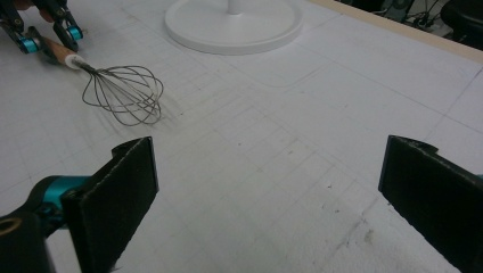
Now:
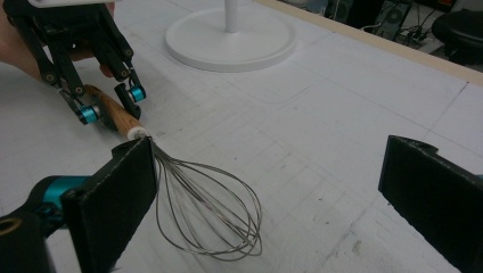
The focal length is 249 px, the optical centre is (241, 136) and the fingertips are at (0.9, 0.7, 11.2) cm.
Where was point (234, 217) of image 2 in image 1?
[238, 205]
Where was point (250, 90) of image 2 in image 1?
[254, 73]
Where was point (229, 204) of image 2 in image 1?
[233, 191]
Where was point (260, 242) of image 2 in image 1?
[267, 231]
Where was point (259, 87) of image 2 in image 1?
[263, 70]
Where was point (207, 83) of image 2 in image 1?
[209, 66]
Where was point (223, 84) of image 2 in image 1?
[226, 67]
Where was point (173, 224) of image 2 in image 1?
[172, 213]
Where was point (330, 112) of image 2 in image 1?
[339, 96]
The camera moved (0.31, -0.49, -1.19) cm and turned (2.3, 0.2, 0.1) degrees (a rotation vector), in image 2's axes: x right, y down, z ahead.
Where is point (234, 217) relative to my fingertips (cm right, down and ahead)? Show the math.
In image 1: (238, 205)
Lens distortion: small
With the camera's turn undone = (238, 205) rotated by (-2.3, -0.2, -0.1) degrees = (237, 216)
Parallax in x = 237 - 234 = 3 px, too small to triangulate
Estimated depth ≈ 18.7 cm
Right of the camera = (x - centre x) × depth / focal length = (234 - 241) × 18.7 / 249 = -0.5 cm
Down from the camera = (y - centre y) × depth / focal length = (217 - 136) × 18.7 / 249 = 6.1 cm
From the fingertips = (right, down, depth) - fingertips = (-0.5, 6.1, 18.7) - (0.9, 0.7, 11.2) = (-1.4, 5.4, 7.5) cm
Would the fingertips close on that exact spot? no
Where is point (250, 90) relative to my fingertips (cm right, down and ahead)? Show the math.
In image 1: (254, 73)
Lens distortion: small
With the camera's turn undone = (254, 73) rotated by (-2.3, -0.2, -0.1) degrees = (253, 84)
Parallax in y = 84 - 90 = -6 px, too small to triangulate
Estimated depth ≈ 30.0 cm
Right of the camera = (x - centre x) × depth / focal length = (250 - 241) × 30.0 / 249 = 1.1 cm
Down from the camera = (y - centre y) × depth / focal length = (90 - 136) × 30.0 / 249 = -5.5 cm
From the fingertips = (right, down, depth) - fingertips = (1.1, -5.5, 30.0) - (0.9, 0.7, 11.2) = (0.2, -6.2, 18.8) cm
Would the fingertips close on that exact spot? no
